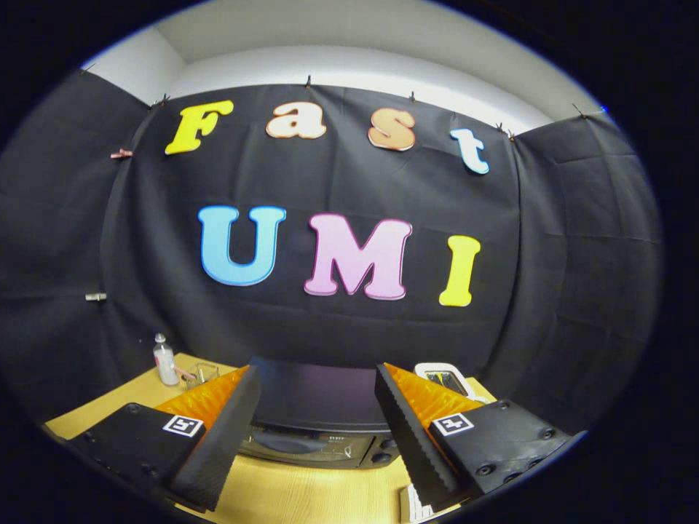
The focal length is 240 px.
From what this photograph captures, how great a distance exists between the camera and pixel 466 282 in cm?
86.5

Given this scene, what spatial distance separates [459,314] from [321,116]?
1.060 m

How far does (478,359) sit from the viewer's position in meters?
0.875

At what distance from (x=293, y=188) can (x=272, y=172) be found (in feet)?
0.356

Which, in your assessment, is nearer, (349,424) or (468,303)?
(349,424)

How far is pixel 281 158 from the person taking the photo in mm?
778

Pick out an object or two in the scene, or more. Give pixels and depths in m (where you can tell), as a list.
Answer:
- bench (296, 494)
- toaster oven (314, 419): 0.277 m
- clear bottle (165, 362)

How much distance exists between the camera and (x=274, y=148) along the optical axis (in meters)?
0.775

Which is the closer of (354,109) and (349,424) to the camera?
(349,424)

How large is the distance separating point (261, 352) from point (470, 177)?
3.819 feet

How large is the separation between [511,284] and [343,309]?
77.7 cm

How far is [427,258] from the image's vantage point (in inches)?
33.18

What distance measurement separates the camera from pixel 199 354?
709 millimetres

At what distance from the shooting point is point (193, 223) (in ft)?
2.391

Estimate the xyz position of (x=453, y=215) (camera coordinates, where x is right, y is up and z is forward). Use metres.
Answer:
(0.412, 0.212, 0.862)

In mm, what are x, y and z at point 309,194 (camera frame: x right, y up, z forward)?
(-132, 269, 790)

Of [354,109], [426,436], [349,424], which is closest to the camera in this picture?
[426,436]

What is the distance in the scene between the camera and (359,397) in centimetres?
35.1
